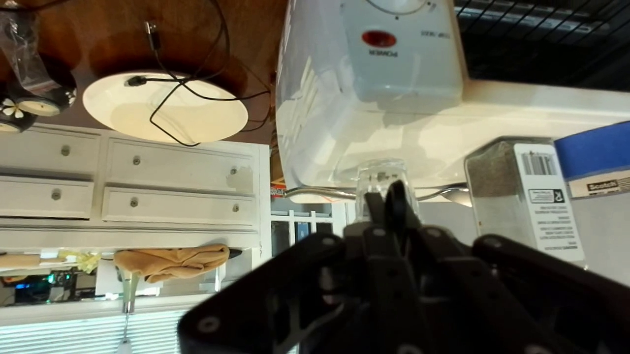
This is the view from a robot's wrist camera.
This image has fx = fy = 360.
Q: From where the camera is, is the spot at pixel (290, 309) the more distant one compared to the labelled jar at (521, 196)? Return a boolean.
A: False
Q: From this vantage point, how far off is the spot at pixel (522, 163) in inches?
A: 8.4
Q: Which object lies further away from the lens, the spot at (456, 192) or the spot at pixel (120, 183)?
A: spot at pixel (120, 183)
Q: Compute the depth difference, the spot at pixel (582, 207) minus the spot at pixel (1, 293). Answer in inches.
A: -51.5
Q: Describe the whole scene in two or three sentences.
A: The view is upside down, with a black gripper in front of a white appliance that has a red power light or switch. A container with a barcode label and a blue Scotch package are on the right. On the left are white drawers, a pale round dish with a black cable across it, and a brown cloth.
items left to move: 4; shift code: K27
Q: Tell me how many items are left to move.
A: 4 items
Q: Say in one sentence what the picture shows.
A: A black gripper reaches toward a small pale, translucent object beside a white appliance in a cluttered room seen upside down.
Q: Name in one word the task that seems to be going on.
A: Grasping
